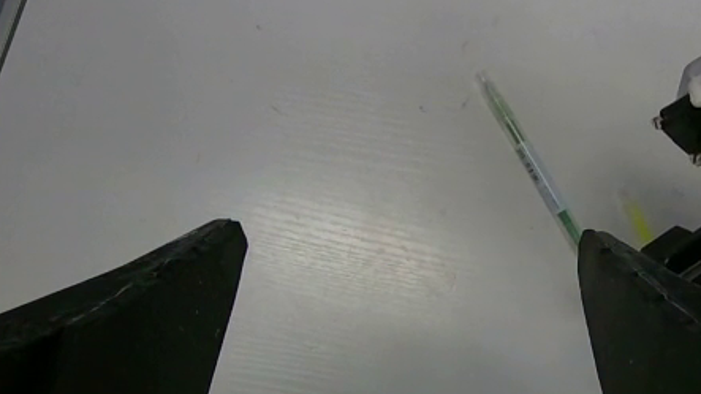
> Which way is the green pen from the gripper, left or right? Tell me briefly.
Confirmed: right.
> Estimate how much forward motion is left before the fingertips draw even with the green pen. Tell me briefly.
161 mm or so.
